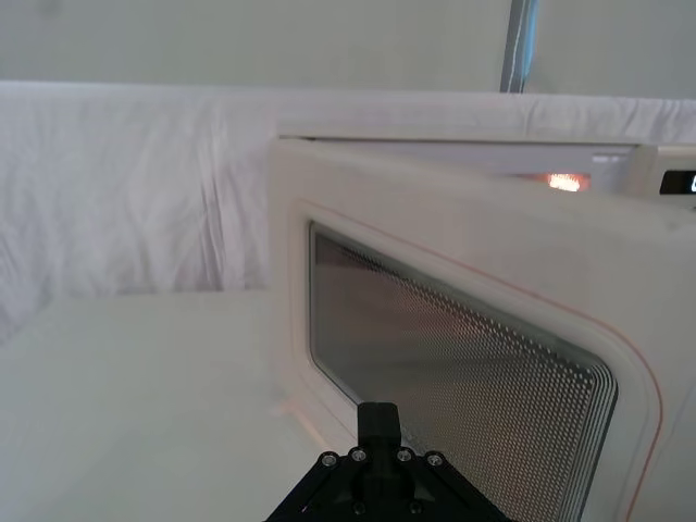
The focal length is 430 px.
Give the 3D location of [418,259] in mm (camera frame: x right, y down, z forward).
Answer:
(35, -1, 225)

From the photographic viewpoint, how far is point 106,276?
27.50 inches

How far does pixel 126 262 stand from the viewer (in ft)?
2.291

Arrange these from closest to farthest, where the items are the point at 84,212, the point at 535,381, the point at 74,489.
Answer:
the point at 535,381 < the point at 74,489 < the point at 84,212

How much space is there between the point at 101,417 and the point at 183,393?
7.5 centimetres

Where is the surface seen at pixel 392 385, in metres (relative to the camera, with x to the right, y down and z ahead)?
(0.026, 0.078, 0.271)

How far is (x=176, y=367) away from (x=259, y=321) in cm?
13.0

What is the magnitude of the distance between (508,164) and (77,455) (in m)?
0.451

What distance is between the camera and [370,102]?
688mm

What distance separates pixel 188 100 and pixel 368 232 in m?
0.511

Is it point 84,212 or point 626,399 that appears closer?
point 626,399

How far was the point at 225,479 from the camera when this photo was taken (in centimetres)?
34.8

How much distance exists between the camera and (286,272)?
1.216ft

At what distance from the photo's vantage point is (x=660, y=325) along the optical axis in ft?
0.442

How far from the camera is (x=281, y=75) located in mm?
892

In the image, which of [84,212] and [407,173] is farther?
[84,212]

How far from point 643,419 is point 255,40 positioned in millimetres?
923

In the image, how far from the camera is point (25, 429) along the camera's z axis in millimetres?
395

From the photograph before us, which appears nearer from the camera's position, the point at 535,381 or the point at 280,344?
the point at 535,381

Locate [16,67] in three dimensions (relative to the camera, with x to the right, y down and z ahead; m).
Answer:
(-0.623, -0.362, 0.798)

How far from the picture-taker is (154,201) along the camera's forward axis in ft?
2.222

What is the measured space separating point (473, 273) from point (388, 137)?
0.663ft

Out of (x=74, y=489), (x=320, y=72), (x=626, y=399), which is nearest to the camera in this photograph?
(x=626, y=399)
